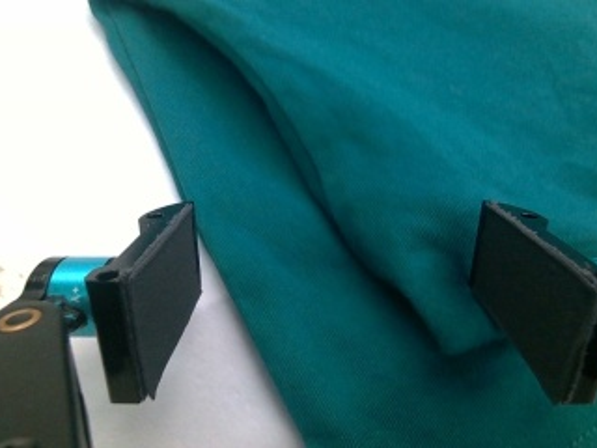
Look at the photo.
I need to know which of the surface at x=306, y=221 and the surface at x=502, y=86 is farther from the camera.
the surface at x=502, y=86
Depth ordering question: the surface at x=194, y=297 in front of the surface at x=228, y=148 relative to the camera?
yes
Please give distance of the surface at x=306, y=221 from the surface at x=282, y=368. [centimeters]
approx. 3.6 cm
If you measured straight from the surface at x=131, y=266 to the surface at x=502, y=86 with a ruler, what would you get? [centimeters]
approx. 12.1 cm
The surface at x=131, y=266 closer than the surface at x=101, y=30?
yes
